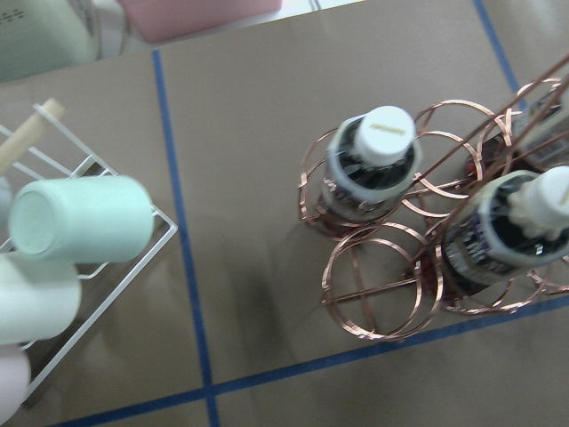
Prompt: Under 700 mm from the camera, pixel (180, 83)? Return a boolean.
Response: True

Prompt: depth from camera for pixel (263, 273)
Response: Looks like 430 mm.

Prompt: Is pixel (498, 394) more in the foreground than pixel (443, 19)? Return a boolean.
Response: True

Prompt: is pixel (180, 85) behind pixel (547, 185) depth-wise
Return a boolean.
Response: True

